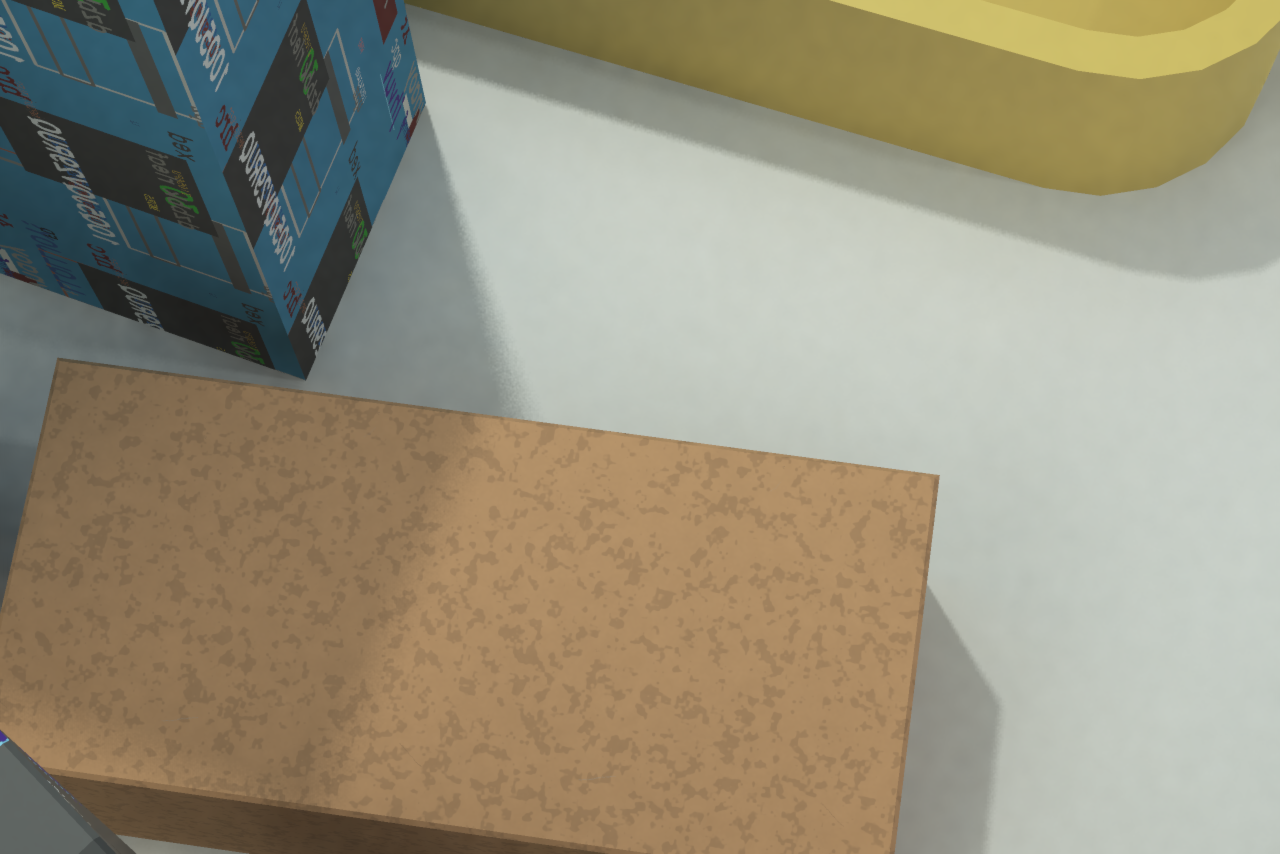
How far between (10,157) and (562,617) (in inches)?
4.59

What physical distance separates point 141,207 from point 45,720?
0.274 ft

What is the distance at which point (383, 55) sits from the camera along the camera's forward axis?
1.634 feet

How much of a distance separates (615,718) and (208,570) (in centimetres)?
6.9

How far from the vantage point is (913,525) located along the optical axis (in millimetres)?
455

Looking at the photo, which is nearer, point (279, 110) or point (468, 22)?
point (279, 110)

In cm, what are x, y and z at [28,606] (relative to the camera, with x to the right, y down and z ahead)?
(-9.7, 2.9, 45.4)

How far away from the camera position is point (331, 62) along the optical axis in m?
0.468

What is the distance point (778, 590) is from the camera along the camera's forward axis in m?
0.452

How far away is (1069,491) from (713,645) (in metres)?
0.094

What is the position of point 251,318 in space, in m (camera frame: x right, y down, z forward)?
(-0.068, -0.019, 0.498)

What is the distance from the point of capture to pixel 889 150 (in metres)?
0.535

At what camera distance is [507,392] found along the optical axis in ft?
1.711

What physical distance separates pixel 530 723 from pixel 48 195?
0.396 ft

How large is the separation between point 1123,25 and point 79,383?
0.684 feet

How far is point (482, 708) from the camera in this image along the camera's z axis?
1.467ft

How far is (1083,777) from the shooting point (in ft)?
1.631

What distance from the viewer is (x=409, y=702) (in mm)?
448

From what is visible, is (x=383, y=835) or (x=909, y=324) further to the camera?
(x=909, y=324)

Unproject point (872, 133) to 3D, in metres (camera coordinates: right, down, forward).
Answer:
(0.043, -0.055, 0.534)
